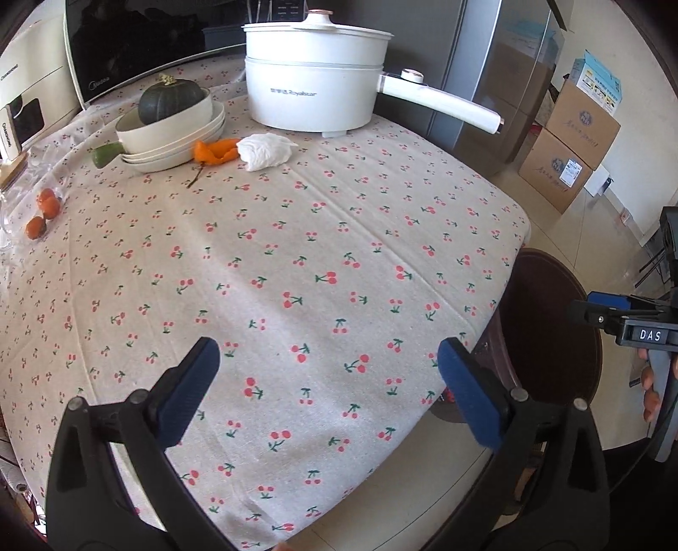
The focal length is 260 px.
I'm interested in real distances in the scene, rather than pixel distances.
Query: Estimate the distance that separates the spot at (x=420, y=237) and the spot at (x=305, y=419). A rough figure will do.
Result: Roughly 20 centimeters.
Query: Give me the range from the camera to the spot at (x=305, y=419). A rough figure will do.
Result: Looks like 15 centimeters.
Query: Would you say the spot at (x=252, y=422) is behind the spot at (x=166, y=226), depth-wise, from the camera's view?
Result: No.
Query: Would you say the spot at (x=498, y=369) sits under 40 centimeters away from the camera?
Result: Yes.
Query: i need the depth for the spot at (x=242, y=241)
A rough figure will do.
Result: I'd estimate 23 centimeters.
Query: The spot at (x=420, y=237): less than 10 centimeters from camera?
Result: No.
